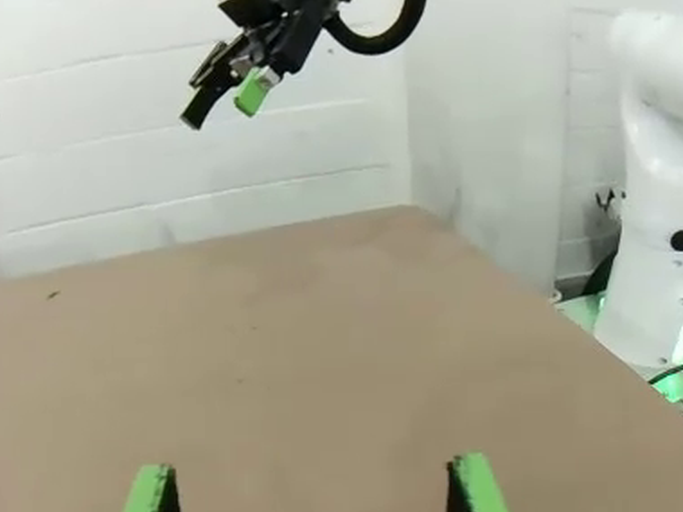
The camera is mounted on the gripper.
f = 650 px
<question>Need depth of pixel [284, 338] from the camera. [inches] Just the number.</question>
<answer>21.5</answer>
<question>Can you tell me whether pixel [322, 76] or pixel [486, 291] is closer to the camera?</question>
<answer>pixel [486, 291]</answer>
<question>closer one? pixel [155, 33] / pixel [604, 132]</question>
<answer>pixel [155, 33]</answer>
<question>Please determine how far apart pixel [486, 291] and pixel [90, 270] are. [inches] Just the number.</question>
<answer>16.7</answer>
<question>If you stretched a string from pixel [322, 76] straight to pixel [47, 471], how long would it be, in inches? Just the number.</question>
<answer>55.8</answer>
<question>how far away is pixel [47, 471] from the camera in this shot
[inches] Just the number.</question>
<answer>15.7</answer>
